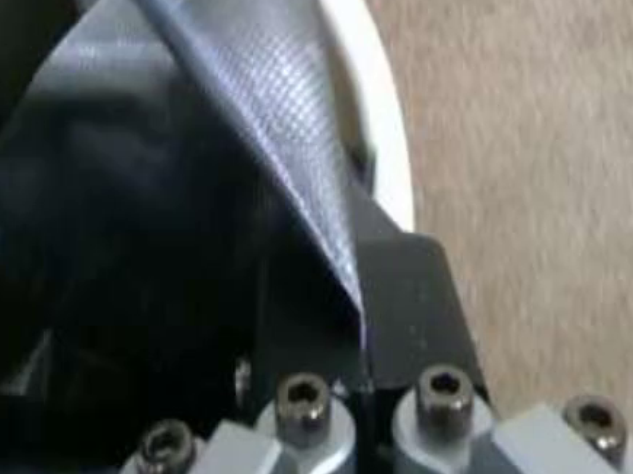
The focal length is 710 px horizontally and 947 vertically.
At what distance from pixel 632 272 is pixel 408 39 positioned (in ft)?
0.647

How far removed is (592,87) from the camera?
48.1 centimetres

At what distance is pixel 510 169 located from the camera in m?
0.469

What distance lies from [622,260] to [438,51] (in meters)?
0.167

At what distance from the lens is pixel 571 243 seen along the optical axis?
0.442 metres

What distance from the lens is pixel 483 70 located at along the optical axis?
1.645 feet

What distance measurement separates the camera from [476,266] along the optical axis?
0.447 m

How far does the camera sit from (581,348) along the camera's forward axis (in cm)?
41.6

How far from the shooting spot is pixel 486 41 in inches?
20.12

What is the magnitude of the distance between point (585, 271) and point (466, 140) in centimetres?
10.1

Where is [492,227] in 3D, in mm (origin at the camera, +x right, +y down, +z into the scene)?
(110, -5, 455)

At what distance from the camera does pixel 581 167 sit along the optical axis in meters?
0.459

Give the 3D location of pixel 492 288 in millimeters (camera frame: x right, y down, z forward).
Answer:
(106, 23, 440)

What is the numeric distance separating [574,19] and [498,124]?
3.43 inches

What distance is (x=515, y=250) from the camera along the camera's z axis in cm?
44.5

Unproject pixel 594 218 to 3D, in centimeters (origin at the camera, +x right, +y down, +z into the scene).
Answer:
(17.0, -0.9, 44.5)
